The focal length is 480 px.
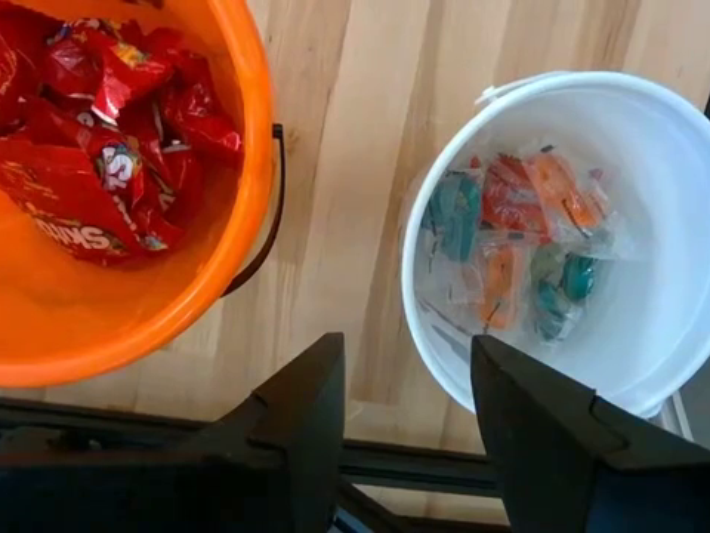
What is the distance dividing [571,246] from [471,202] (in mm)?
56

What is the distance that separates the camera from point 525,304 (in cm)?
25.3

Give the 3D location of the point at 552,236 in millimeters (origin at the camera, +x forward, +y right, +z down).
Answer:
(239, 100, -15)

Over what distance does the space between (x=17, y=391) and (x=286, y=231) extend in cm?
19.2

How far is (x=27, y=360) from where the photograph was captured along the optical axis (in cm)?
16.0

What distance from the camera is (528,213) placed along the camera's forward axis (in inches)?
9.46

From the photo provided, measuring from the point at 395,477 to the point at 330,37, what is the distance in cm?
27.4

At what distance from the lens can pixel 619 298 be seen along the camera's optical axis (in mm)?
243

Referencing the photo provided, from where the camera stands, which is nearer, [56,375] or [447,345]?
[56,375]

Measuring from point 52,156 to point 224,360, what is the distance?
0.16 m

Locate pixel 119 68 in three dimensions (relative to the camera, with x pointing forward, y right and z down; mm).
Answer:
(183, -89, -75)

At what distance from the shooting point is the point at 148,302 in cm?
18.8

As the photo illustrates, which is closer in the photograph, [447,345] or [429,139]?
[447,345]

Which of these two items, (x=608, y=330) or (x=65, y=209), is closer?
(x=65, y=209)

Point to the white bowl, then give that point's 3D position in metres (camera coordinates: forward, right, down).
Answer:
[688, 178], at (0.200, 0.143, -0.038)

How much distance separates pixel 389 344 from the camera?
310 millimetres

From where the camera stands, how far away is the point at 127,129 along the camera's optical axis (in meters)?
0.22

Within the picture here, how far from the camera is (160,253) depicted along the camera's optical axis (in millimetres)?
234
